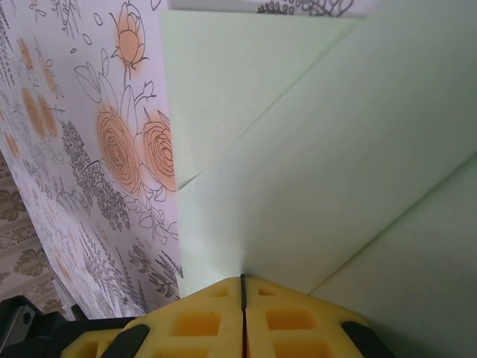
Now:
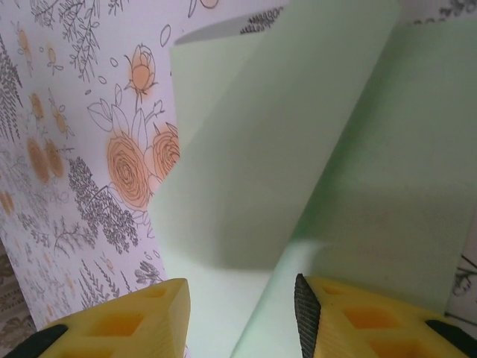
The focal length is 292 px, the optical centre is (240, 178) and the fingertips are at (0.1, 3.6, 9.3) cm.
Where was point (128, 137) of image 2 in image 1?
[117, 115]
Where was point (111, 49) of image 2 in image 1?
[94, 3]
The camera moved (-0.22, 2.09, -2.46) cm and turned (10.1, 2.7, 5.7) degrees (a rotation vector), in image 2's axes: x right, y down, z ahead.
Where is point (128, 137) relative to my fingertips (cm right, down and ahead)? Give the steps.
In image 1: (117, 115)
Lens distortion: small
With the camera's turn undone = (117, 115) rotated by (-10.1, -2.7, -5.7) degrees = (100, 180)
Parallax in y = 180 - 137 = 43 px
Pixels from centre = 180 - 178 = 2 px
Depth = (focal length * move down - pixels from centre * move ahead) / parallax = (292 * 2.09 - 2 * (-2.46)) / 43 = (610.28 - (-4.92)) / 43 = 615.2 / 43 = 14.3 cm
Right of the camera = (x - centre x) * depth / focal length = (128 - 240) * 14.3 / 292 = -5.5 cm
Down from the camera = (y - centre y) * depth / focal length = (137 - 178) * 14.3 / 292 = -2.0 cm
From the fingertips = (right, down, depth) - fingertips = (-5.5, -2.0, 14.3) - (0.1, 3.6, 9.3) = (-5.6, -5.6, 5.0) cm
Between the fingers? no
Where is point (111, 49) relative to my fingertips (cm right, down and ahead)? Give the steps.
In image 1: (94, 3)
Lens distortion: small
With the camera's turn undone = (94, 3) rotated by (-10.1, -2.7, -5.7) degrees = (75, 78)
Parallax in x = 75 - 111 = -36 px
Pixels from centre = 75 - 240 = -165 px
Depth = (focal length * move right - pixels from centre * move ahead) / parallax = (292 * (-0.22) - (-165) * (-2.46)) / (-36) = (-64.24 - 405.9) / (-36) = -470.14 / (-36) = 13.1 cm
Right of the camera: about -5.9 cm
Down from the camera: about -5.9 cm
From the fingertips = (right, down, depth) - fingertips = (-5.9, -5.9, 13.1) - (0.1, 3.6, 9.3) = (-6.0, -9.5, 3.8) cm
Between the fingers? no
